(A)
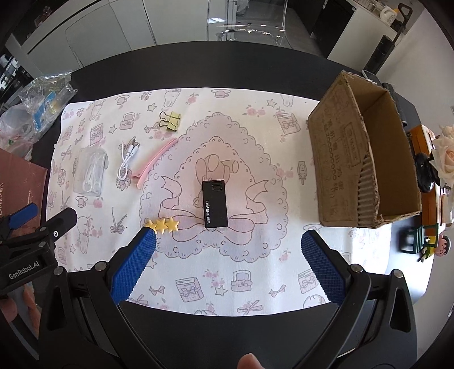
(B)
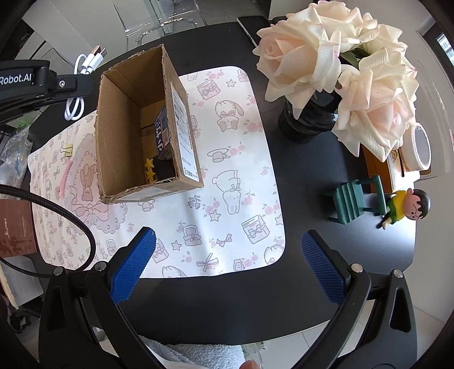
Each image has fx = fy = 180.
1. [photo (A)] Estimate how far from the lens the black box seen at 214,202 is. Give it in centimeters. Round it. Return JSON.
{"answer_cm": 24}
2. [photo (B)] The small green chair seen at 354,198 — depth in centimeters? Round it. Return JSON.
{"answer_cm": 24}
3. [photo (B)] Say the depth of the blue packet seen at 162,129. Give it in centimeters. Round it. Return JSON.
{"answer_cm": 25}
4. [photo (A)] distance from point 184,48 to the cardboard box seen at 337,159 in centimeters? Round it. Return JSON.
{"answer_cm": 41}
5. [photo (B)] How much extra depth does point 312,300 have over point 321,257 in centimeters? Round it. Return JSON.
{"answer_cm": 19}
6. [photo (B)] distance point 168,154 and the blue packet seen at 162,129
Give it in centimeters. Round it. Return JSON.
{"answer_cm": 4}
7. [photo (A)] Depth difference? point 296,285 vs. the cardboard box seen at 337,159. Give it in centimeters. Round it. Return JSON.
{"answer_cm": 4}
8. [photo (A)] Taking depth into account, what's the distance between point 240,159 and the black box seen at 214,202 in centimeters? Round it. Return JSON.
{"answer_cm": 8}
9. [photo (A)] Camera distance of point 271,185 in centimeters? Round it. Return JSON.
{"answer_cm": 26}
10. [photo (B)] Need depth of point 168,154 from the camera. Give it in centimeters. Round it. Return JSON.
{"answer_cm": 26}
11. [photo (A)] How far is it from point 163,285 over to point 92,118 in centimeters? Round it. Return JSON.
{"answer_cm": 35}
